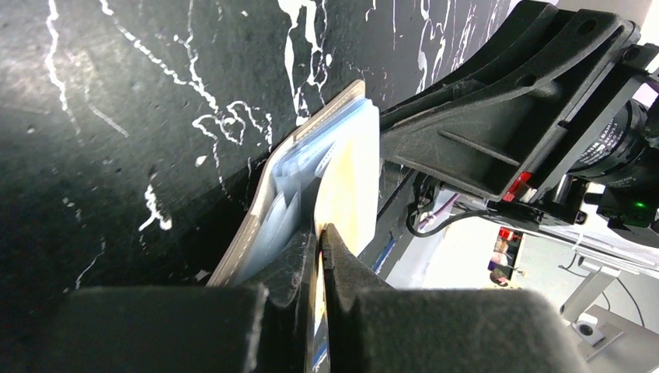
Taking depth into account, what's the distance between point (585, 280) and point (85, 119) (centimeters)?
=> 92.0 centimeters.
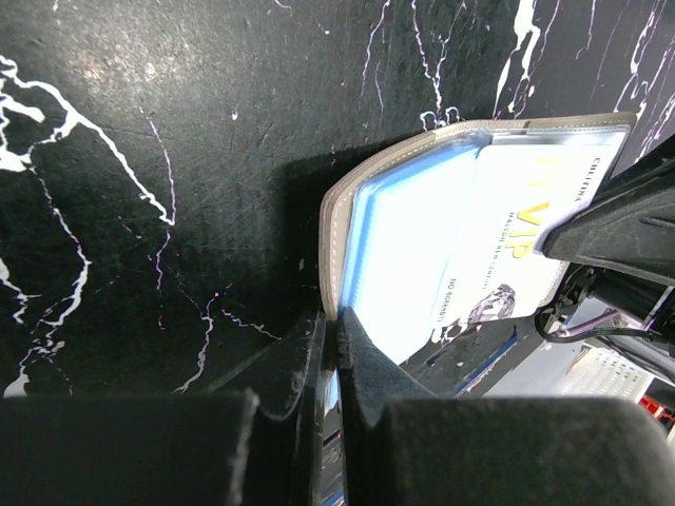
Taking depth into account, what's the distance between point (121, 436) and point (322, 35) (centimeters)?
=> 9.3 centimeters.
